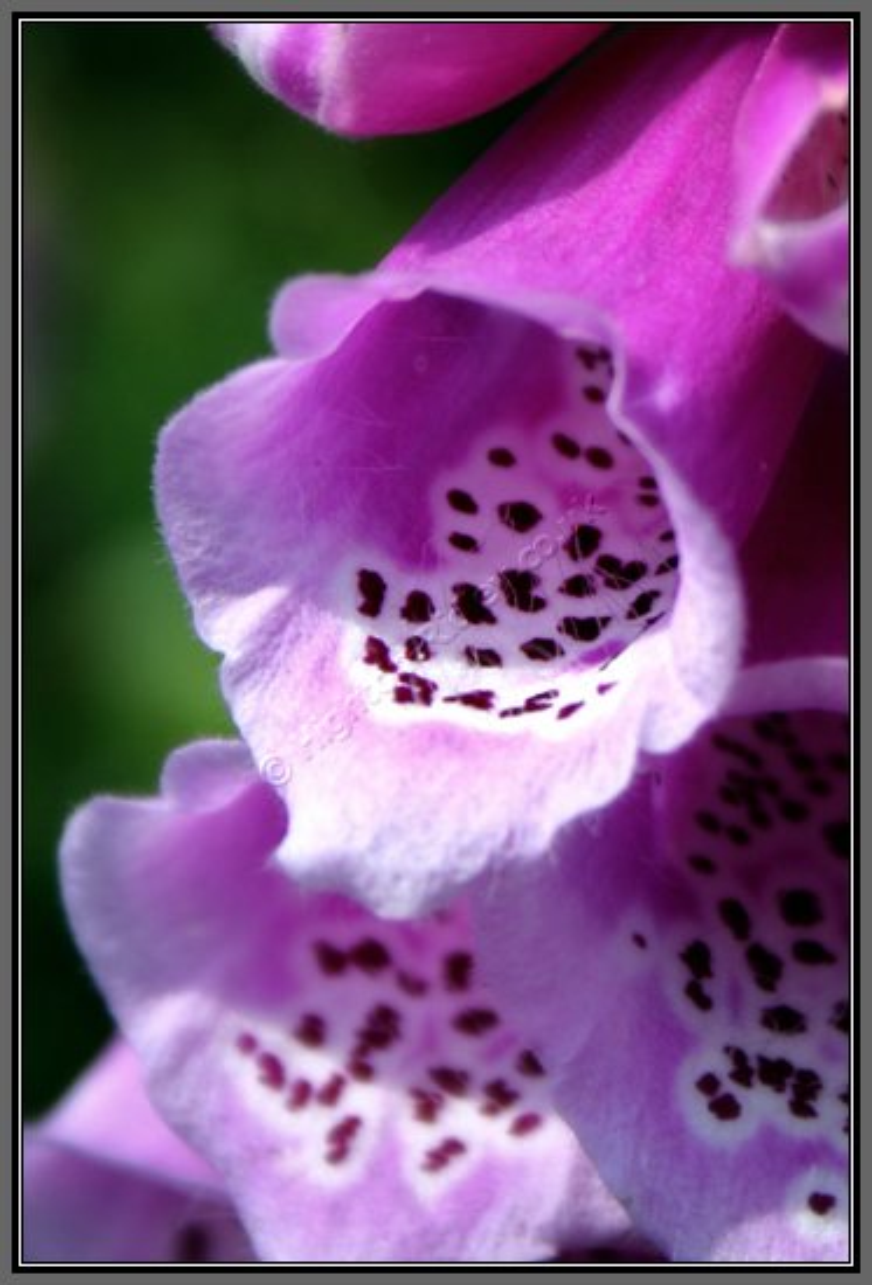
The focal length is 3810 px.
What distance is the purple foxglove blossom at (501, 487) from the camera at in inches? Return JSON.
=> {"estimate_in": 6.8}
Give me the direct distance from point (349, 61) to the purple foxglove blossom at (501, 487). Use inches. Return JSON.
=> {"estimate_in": 0.8}
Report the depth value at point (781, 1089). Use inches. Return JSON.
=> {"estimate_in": 6.9}
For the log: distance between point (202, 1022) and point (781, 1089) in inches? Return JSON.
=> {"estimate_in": 1.3}
